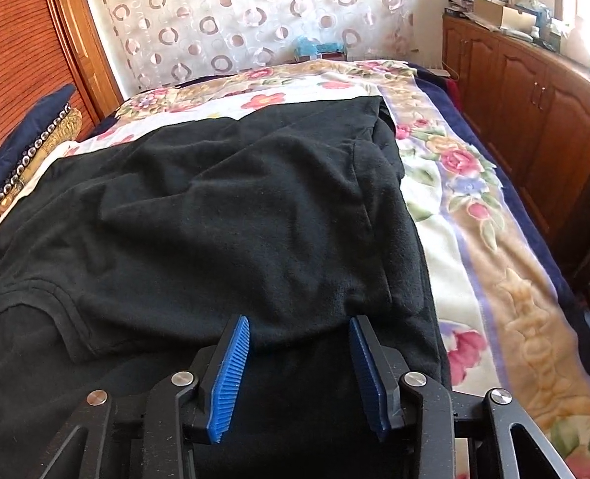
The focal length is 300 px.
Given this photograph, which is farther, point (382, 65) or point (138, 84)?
point (138, 84)

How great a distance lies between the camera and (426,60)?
170.4 cm

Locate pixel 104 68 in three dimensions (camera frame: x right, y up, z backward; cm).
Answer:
(-145.9, 133.8, -170.5)

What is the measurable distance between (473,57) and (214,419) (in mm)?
1926

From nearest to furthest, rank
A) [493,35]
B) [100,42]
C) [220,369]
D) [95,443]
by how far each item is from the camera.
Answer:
[95,443], [220,369], [493,35], [100,42]

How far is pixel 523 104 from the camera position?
0.95 m

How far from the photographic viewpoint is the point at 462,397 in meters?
0.07

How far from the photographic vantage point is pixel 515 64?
919 mm

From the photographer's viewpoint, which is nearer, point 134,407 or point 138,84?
point 134,407

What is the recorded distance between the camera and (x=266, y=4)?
1.52 meters

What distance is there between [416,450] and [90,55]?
2535 mm

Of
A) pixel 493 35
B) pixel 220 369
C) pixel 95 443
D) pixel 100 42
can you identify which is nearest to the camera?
pixel 95 443

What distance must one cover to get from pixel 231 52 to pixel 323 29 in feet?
2.13

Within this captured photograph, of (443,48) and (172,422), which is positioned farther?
(443,48)

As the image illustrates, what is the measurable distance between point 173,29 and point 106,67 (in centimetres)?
62.5

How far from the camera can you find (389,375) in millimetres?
74

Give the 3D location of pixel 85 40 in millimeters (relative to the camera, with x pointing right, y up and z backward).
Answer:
(-1503, 1459, -1413)

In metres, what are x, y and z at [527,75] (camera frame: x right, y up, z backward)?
(0.994, 0.723, -0.859)

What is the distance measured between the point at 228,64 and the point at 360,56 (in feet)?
3.00

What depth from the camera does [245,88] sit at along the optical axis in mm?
1165

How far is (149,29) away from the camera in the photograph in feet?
5.23

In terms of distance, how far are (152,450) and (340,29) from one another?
2159 millimetres

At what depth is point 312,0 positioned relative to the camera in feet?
4.90
